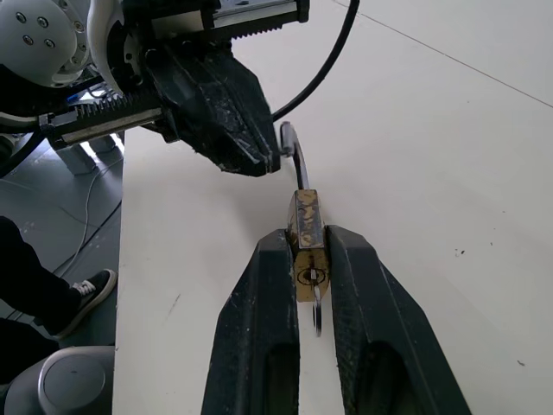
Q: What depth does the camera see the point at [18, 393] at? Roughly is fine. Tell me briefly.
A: 33 centimetres or so.
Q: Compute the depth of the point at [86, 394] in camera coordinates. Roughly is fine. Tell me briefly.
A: About 33 centimetres from the camera.
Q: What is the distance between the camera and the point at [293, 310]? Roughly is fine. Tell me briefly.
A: Depth: 6 centimetres.
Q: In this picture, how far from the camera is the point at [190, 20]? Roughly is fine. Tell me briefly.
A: Somewhere near 12 centimetres.
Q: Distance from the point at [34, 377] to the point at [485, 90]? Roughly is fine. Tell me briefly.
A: Looks like 52 centimetres.
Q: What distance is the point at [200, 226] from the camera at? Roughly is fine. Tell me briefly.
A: Close to 28 centimetres.
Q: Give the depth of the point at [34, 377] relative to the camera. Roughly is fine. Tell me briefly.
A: 34 centimetres or so.
